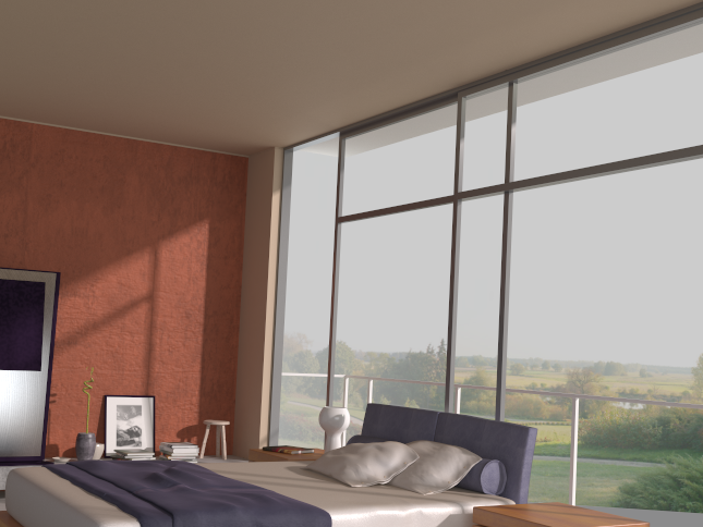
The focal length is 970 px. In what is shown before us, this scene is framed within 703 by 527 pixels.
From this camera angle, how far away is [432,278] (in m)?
25.6

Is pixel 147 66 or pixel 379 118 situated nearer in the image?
pixel 147 66

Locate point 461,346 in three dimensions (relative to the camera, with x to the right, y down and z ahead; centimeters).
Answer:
(290, 219, 2529)

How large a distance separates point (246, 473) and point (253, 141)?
3952 mm

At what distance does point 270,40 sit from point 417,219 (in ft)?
65.6

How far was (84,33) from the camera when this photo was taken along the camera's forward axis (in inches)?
235

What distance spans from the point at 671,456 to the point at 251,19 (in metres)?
21.5

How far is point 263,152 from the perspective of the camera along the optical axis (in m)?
9.17

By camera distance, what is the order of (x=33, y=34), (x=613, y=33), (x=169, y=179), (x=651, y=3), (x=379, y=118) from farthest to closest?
(x=169, y=179)
(x=379, y=118)
(x=33, y=34)
(x=613, y=33)
(x=651, y=3)

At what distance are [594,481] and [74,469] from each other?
2109 cm

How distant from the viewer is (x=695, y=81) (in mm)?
25042

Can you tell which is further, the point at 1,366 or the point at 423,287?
the point at 423,287

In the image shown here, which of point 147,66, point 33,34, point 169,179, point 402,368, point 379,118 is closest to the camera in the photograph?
point 33,34

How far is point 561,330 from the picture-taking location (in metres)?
24.9

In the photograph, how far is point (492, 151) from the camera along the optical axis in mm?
25672

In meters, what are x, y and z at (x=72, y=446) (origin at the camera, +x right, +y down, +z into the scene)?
(-2.43, 1.60, 8.43)

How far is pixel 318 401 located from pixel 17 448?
18.2 m

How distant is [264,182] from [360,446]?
4.04 m

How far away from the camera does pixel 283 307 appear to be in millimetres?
8875

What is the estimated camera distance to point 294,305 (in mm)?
26103

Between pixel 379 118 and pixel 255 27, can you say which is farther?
pixel 379 118

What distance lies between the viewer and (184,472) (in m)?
5.05

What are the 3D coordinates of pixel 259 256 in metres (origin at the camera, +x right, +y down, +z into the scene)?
(-0.85, -0.06, 9.04)
